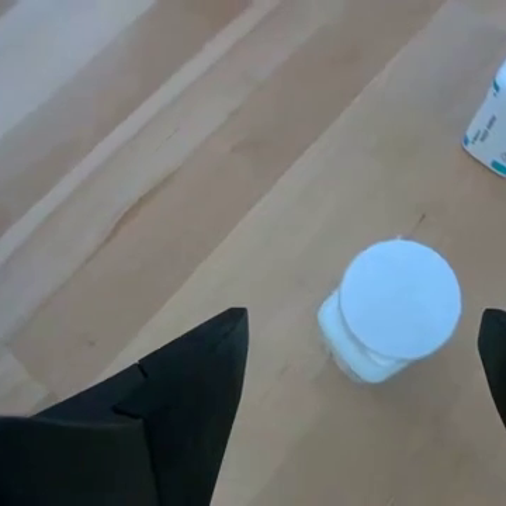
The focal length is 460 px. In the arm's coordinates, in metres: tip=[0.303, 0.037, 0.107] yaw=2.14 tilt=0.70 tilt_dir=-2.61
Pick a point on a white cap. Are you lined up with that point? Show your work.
White cap: pixel (399, 293)
Going straight down, the gripper lands at: (346, 364)
Error right in the picture ≈ 0.017 m
Error up in the picture ≈ 0.020 m
Picture right, in the arm's axes = (cos(yaw), sin(yaw)) = (cos(2.14), sin(2.14)) = (-0.539, 0.842)
Picture up, in the arm's axes = (-sin(yaw), cos(yaw)) = (-0.842, -0.539)
Move = error right × picture right + error up × picture up = 0.017 × (-0.539, 0.842) + 0.020 × (-0.842, -0.539) = (-0.026, 0.004) m
New position = tip + move = (0.303, 0.037) + (-0.026, 0.004) = (0.277, 0.041) m
Length of the move = √((-0.026)² + 0.004²) = 0.026 m
Lined up (within 0.02 m)? 0.026 ≥ 0.02, so no
